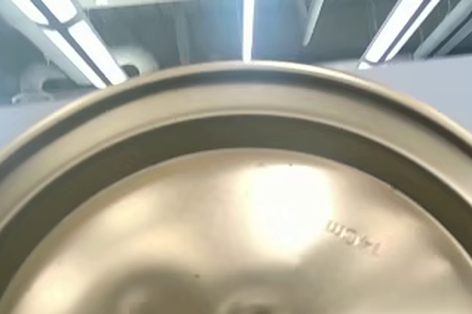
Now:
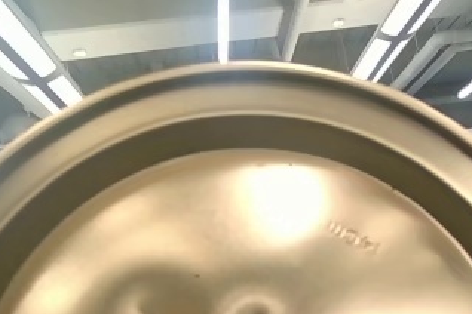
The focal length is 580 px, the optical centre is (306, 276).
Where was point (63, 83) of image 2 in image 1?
[84, 29]
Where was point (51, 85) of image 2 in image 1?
[71, 30]
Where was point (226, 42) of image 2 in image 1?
out of view
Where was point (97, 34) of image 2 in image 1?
out of view
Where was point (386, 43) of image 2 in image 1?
out of view
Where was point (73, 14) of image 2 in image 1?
out of view
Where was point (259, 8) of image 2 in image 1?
out of view
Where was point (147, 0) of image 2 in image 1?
out of view
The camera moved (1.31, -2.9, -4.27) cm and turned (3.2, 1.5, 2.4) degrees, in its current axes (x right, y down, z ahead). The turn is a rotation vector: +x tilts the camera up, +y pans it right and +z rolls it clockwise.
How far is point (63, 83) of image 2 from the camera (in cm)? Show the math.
Same point in image 1: (84, 29)
Lens distortion: small
Without the rotation = (84, 29) rotated by (-3.2, -1.5, -2.4) degrees = (62, 74)
Disparity in y = 74 - 83 = -9 px, too small to triangulate
Depth ≈ 278.6 cm
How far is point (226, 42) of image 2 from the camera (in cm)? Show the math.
Same point in image 1: out of view, so can't triangulate
Depth ≈ 327.8 cm
